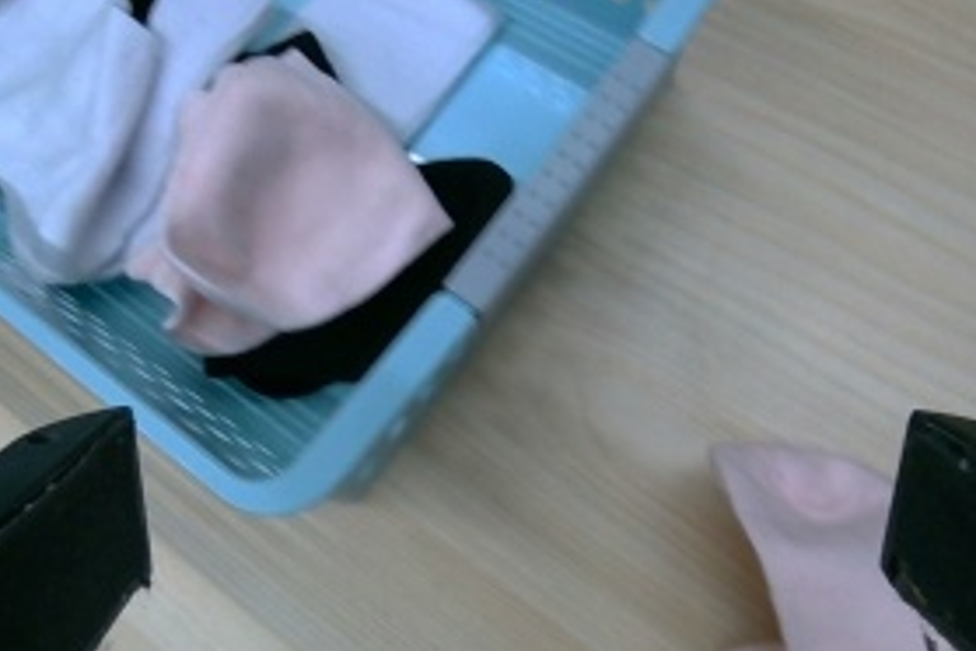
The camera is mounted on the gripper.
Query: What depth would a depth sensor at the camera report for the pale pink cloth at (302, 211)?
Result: 9.4 inches
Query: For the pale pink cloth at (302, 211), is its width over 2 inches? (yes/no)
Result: Yes
